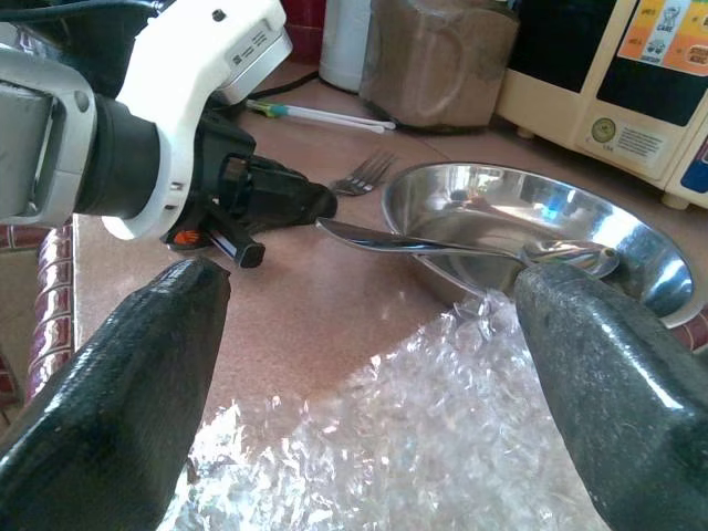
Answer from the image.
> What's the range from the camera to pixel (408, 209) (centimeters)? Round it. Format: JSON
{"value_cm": 27}
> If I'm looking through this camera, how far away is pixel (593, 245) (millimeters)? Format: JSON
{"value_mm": 252}
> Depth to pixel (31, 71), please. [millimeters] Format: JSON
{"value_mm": 142}
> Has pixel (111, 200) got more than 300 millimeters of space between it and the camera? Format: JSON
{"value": false}
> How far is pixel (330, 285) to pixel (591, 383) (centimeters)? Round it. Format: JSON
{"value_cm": 16}
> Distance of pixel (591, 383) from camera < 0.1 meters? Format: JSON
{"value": true}
